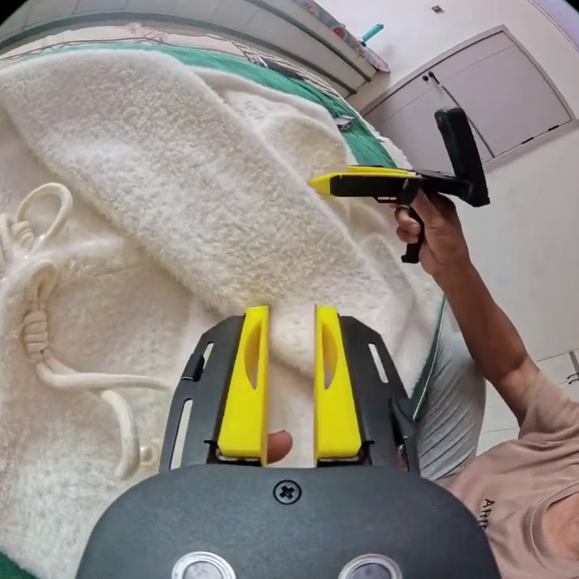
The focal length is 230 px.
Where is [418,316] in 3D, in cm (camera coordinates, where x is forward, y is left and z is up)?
(35.1, -21.5, -4.1)

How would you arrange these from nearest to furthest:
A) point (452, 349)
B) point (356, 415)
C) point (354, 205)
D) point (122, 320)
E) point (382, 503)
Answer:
point (382, 503) < point (356, 415) < point (122, 320) < point (354, 205) < point (452, 349)

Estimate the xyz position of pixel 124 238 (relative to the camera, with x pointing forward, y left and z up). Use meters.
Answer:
(0.133, 0.110, 0.037)

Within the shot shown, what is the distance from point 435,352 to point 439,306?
9.5 centimetres

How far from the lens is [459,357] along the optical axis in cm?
40.5

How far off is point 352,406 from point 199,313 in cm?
12.6

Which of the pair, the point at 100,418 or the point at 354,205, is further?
the point at 354,205

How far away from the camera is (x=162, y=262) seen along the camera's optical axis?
14.6 cm

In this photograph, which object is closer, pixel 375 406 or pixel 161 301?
pixel 375 406

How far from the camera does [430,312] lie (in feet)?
1.24

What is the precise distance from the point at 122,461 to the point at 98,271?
0.368 ft

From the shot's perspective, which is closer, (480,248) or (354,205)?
(354,205)

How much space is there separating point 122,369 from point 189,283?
7.2 cm

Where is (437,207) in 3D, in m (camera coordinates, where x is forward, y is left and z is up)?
(0.237, -0.175, 0.103)

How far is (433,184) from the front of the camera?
0.23m

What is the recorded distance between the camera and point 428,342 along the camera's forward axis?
0.34 metres

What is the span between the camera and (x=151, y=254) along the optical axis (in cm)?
14.2

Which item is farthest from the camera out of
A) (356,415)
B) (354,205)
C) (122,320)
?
(354,205)

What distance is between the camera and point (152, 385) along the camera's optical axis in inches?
4.66

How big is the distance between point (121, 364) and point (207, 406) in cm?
8.6

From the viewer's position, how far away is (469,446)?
0.32 meters

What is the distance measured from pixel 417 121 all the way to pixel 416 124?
0.04 m

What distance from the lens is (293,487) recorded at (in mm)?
43
